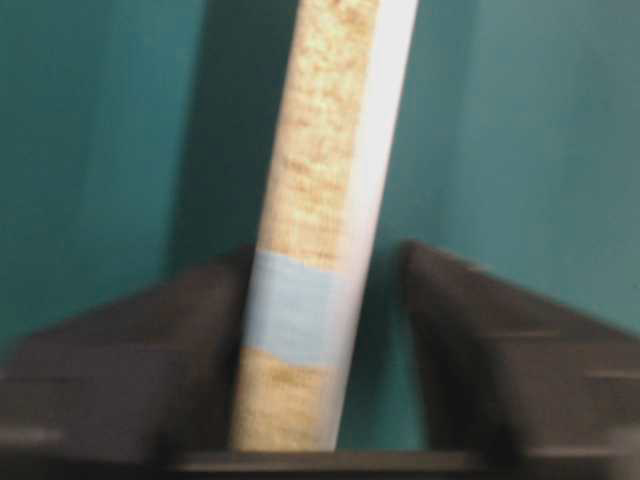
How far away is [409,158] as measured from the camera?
0.549 feet

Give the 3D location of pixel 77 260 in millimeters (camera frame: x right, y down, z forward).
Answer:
(-68, 7, 187)

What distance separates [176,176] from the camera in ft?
0.59

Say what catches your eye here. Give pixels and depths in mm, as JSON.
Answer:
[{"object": "board", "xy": [320, 200], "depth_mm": 132}]

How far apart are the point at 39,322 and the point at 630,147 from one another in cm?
16.8

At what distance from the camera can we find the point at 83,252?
18.7 cm

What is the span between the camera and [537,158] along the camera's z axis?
0.16 meters

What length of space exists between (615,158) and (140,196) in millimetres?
128

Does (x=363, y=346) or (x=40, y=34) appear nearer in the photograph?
(x=363, y=346)

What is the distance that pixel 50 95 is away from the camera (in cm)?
19.1

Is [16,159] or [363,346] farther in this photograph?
[16,159]

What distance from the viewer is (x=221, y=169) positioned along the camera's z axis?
178mm

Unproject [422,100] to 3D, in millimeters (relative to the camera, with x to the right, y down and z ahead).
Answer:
(30, -36, 167)

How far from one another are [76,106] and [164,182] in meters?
0.04

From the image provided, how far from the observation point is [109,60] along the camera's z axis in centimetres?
18.7

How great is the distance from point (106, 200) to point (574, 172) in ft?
0.42

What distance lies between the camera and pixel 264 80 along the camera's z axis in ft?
0.58

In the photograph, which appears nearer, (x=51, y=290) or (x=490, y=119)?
(x=490, y=119)
